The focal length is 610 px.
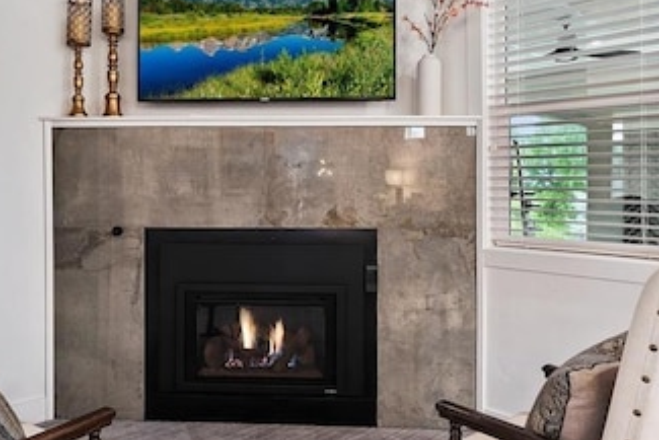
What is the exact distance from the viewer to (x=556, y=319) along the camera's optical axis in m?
3.03

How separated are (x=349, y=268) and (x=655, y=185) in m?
1.44

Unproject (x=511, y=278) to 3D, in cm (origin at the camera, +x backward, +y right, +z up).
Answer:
(-317, 89, -28)

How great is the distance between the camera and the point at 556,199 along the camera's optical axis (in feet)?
9.93

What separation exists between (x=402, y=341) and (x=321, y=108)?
1340 mm

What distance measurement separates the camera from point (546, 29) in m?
2.97

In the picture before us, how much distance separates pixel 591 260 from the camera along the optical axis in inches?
113

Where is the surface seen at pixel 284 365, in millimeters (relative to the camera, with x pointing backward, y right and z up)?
(-3356, -254, -773)

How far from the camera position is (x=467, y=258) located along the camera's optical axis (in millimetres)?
3242

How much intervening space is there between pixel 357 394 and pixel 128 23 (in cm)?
242

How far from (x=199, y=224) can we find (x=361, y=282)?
0.91 meters

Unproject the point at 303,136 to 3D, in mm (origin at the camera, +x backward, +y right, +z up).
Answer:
(-3132, -145, 441)

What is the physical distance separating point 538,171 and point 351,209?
934mm

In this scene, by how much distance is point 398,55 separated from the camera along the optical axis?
11.1ft

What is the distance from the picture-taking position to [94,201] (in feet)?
10.3

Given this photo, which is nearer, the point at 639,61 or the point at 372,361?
the point at 639,61

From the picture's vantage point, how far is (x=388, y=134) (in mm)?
3143

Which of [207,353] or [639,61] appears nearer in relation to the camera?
[639,61]

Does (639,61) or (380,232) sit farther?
(380,232)

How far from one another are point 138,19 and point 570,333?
2.75 metres

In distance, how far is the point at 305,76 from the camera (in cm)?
330
